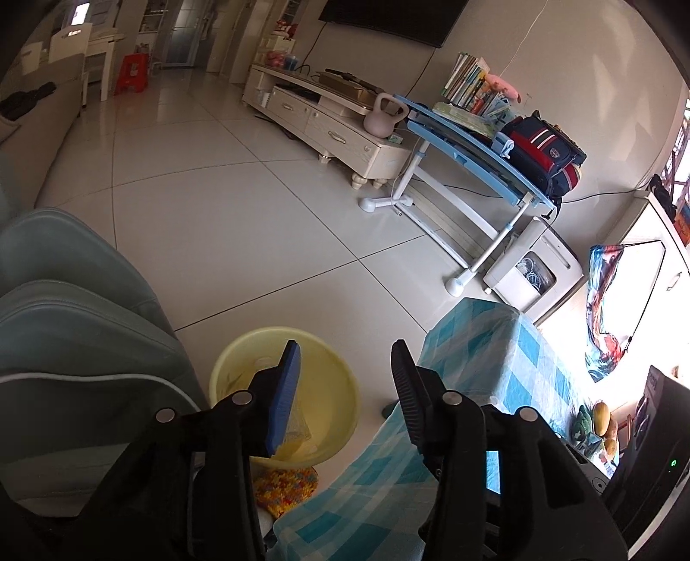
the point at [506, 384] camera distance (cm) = 24.7
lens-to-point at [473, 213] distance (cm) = 114.1
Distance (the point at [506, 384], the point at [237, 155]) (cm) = 145.7
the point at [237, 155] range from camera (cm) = 122.3
